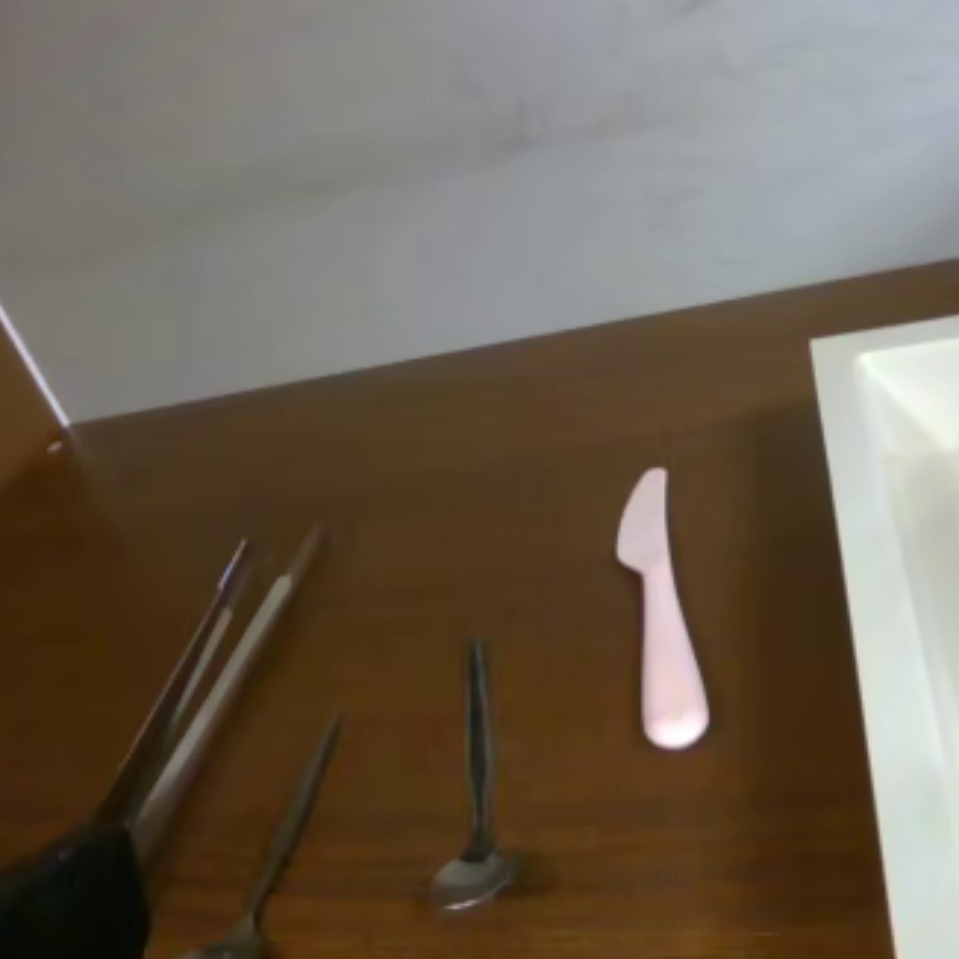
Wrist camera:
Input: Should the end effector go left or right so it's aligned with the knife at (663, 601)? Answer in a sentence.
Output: To bring the tool in line with the knife at (663, 601), nudge it right.
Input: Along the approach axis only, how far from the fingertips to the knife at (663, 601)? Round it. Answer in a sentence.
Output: In the pointing direction, the distance still to close between the jaws and the knife at (663, 601) is 0.24 meters.
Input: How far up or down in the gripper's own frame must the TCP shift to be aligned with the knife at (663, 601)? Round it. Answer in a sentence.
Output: For the arm to point straight at the knife at (663, 601), its up/down shift in the gripper's own frame is 0.11 meters down.
